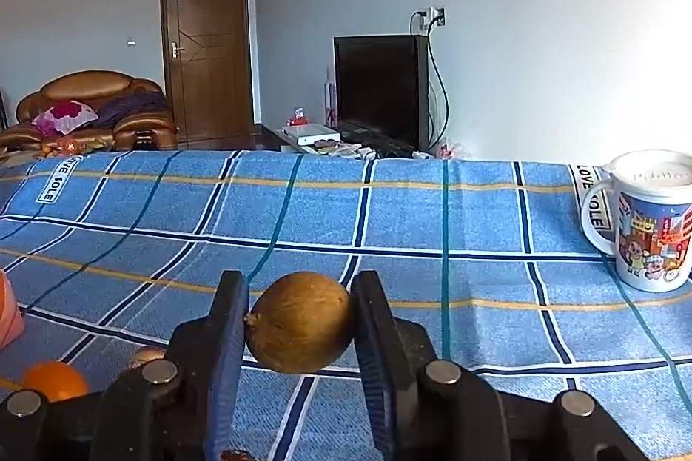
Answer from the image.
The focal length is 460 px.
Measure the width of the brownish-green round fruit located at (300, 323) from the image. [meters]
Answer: 0.024
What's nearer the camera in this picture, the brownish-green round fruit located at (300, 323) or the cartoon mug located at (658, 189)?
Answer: brownish-green round fruit
